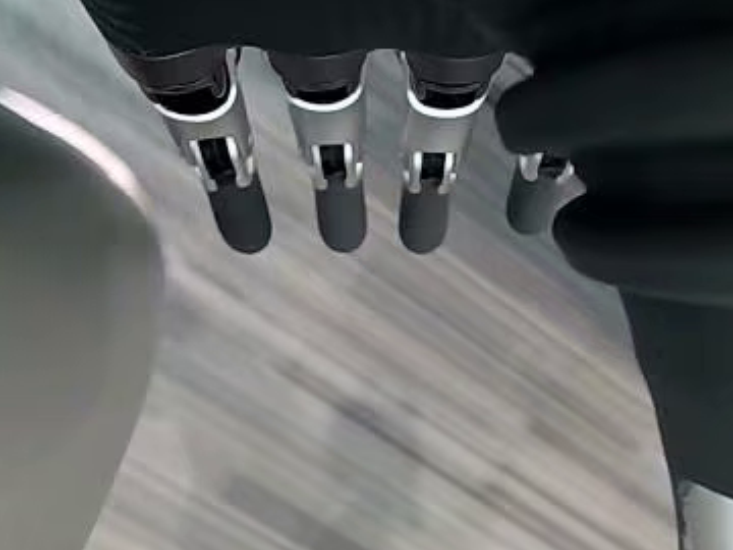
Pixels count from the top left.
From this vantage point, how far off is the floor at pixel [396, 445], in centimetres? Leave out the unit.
61.7

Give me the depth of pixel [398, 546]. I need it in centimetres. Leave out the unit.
62.4

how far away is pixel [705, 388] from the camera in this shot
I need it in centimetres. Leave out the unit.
6.5

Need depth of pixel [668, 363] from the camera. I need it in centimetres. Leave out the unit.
6.9

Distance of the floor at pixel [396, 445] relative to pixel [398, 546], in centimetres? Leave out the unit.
11.5

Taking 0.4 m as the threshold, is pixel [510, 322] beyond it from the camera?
Yes.

